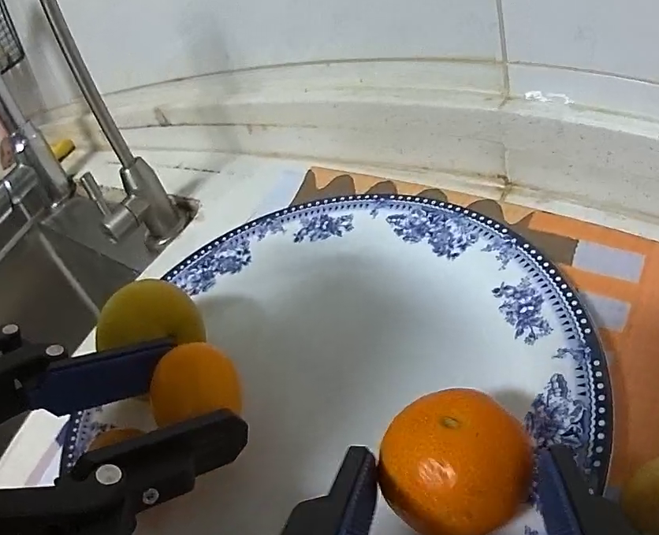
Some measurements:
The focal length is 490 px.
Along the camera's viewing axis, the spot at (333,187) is 26.5 cm out.
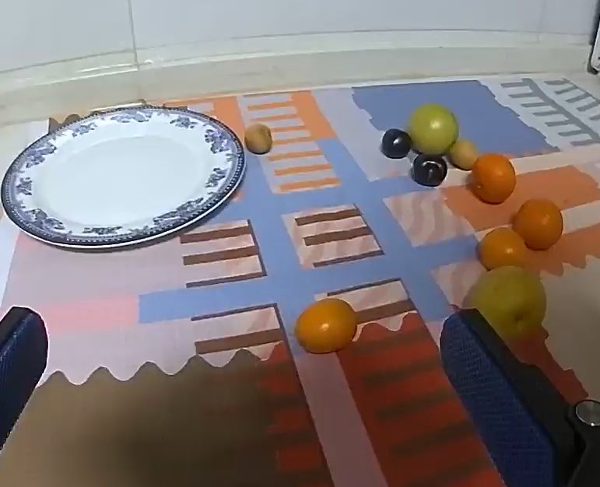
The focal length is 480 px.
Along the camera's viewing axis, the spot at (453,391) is 25.9 cm out.
